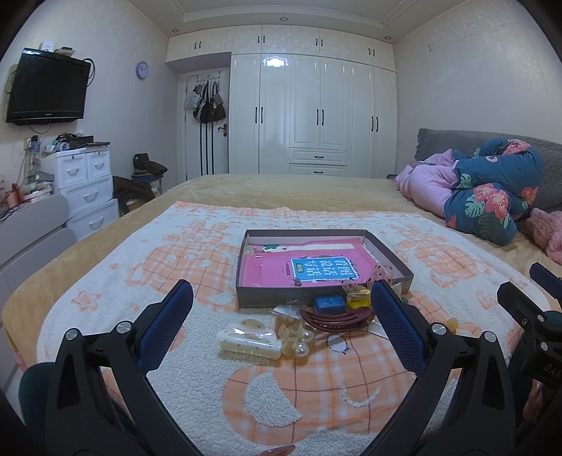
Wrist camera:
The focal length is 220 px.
Which of the spot at (202, 373) and the spot at (396, 169) is at the greater distance from the camera?
a: the spot at (396, 169)
b: the spot at (202, 373)
a
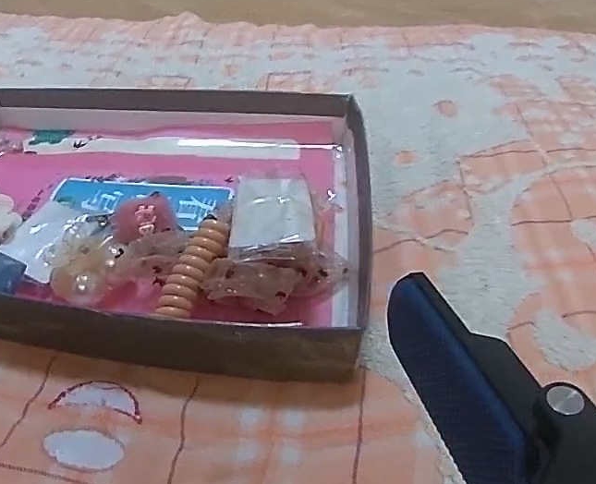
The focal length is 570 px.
Which of the spot at (285, 134) and the spot at (253, 42) is at the greater distance from the camera?
a: the spot at (285, 134)
b: the spot at (253, 42)
b
